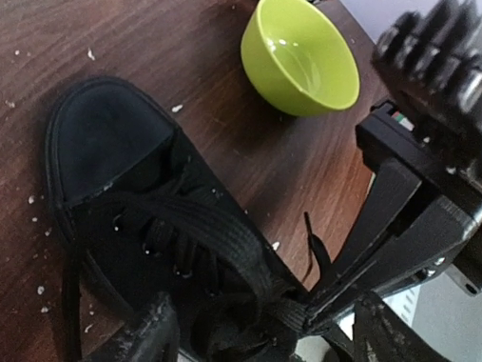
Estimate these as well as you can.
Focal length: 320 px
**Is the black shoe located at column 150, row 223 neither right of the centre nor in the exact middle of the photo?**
yes

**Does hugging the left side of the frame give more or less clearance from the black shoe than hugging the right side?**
less

